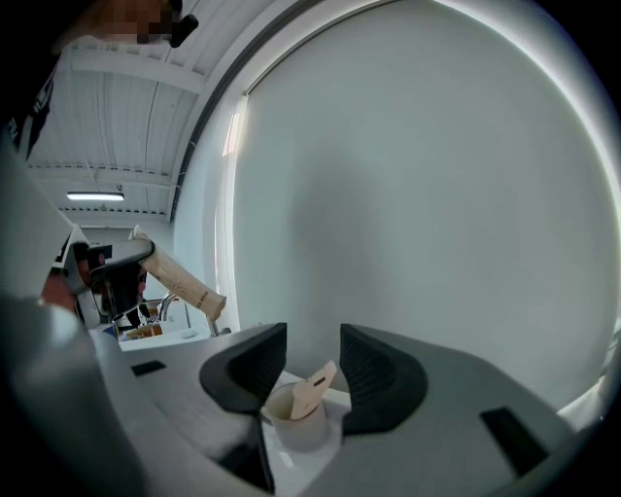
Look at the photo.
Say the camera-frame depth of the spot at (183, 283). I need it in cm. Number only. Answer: 16.8
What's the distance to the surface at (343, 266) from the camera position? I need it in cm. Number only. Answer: 35.6
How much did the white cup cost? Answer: Can't tell from the photo.
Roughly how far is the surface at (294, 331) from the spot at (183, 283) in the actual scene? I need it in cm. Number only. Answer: 37.2
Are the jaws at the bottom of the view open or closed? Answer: The gripper is open, with a gap between its black fingertips.
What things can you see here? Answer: Gripper jaws, a white cup with a beige item in it, a beige packet, a pale wall panel, a ceiling light.
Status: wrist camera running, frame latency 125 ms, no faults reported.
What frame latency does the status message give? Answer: 125 ms
